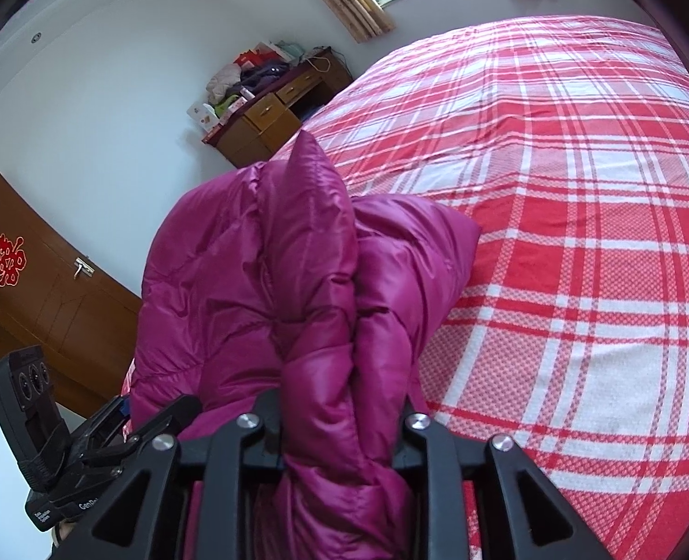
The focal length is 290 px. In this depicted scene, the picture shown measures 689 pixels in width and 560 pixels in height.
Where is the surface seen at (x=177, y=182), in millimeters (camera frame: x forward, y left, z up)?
(1683, 1168, 712)

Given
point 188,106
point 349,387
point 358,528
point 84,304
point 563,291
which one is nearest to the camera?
point 358,528

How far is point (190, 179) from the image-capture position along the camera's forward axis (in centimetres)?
174.3

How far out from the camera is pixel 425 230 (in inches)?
5.16

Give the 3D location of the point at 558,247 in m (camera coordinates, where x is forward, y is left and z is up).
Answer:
(0.141, -0.135, 0.023)

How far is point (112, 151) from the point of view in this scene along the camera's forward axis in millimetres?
1296

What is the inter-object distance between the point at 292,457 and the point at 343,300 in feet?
0.170

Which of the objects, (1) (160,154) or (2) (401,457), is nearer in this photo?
(2) (401,457)

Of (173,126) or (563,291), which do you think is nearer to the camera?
(563,291)

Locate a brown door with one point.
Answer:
(37, 282)

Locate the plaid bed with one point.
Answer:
(569, 213)

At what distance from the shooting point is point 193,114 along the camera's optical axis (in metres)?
1.562

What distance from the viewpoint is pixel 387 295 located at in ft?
0.321

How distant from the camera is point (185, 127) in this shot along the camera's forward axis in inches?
63.79

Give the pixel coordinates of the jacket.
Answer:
(291, 276)

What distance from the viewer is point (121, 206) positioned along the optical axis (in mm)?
1437

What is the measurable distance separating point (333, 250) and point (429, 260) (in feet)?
0.146

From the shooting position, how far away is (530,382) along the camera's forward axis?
111 mm

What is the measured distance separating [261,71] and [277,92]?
0.377m

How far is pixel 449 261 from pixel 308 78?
2.173 metres
